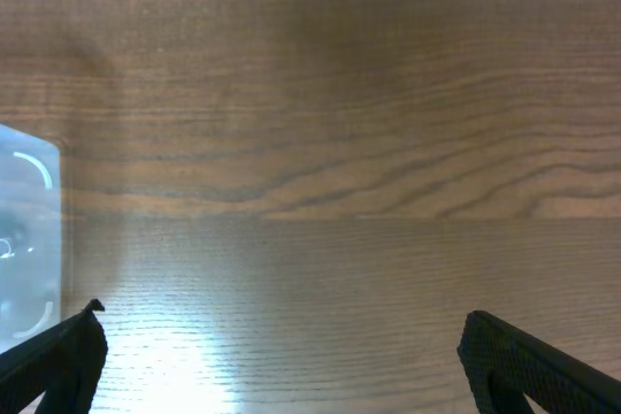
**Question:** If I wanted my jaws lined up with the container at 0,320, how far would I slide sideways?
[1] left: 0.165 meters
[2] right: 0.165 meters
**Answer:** [1] left: 0.165 meters

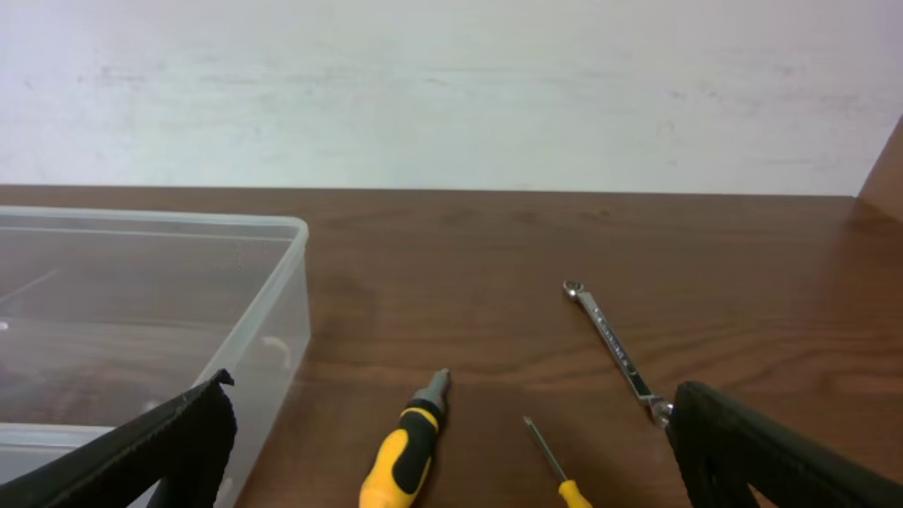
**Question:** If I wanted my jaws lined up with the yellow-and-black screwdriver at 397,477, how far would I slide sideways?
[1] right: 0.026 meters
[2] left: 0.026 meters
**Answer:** [2] left: 0.026 meters

